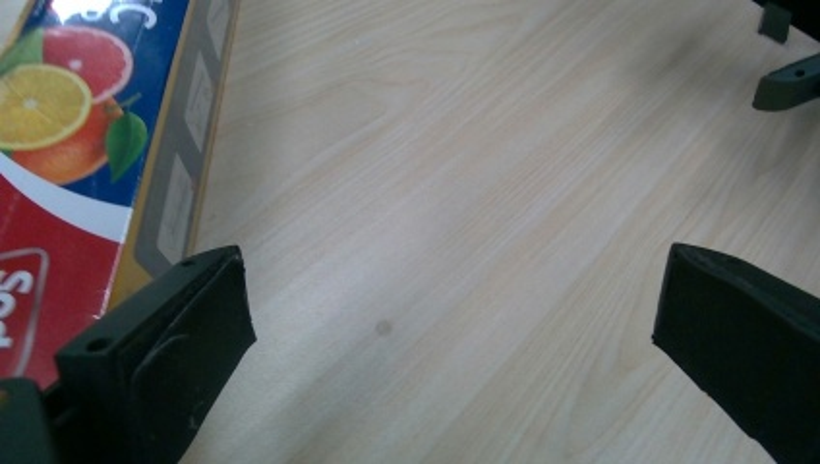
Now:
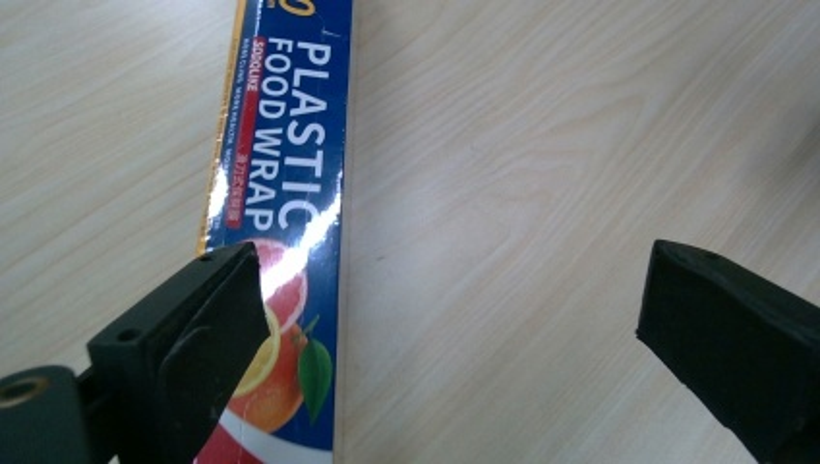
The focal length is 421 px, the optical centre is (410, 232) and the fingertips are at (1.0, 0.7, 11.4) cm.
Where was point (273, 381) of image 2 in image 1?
[74, 142]
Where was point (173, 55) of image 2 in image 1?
out of view
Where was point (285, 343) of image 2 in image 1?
[95, 112]
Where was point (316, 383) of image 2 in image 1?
[125, 148]
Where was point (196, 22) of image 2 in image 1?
out of view
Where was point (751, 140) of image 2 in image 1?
[619, 54]
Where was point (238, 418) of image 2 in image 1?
[22, 169]
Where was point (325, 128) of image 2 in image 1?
out of view
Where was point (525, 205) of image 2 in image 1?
[403, 89]
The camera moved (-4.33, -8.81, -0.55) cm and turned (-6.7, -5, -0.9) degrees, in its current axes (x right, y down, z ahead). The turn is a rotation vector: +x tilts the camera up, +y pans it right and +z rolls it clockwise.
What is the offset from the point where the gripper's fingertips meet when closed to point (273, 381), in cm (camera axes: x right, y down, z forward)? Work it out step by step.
In image 1: (74, 142)
Lens distortion: small
Corrected for the turn = (74, 142) rotated by (6.7, 5, 0.9) degrees = (123, 92)
Disparity in y = 92 − 381 = -289 px
Pixels from centre = 92 − 232 = -140 px
Depth = (focal length × move down − pixels from centre × move ahead) / disparity = (421 × (-8.81) − (-140) × (-0.55)) / (-289) = (-3709.01 − 77) / (-289) = -3786.01 / (-289) = 13.1 cm
Right of the camera = (x − centre x) × depth / focal length = (273 − 410) × 13.1 / 421 = -4.3 cm
Down from the camera = (y − centre y) × depth / focal length = (381 − 232) × 13.1 / 421 = 4.6 cm
Offset = (right, down, depth) − fingertips = (-4.3, 4.6, 13.1) − (1.0, 0.7, 11.4) = (-5.3, 3.9, 1.7) cm
Between the fingers? no
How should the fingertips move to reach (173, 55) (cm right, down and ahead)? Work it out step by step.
In image 1: out of view, so can't triangulate
Depth ≈ 23.1 cm
Right of the camera ≈ -13.2 cm
Down from the camera ≈ -9.8 cm
Offset = (right, down, depth) − fingertips = (-13.2, -9.8, 23.1) − (1.0, 0.7, 11.4) = (-14.2, -10.5, 11.7) cm
Between the fingers? no
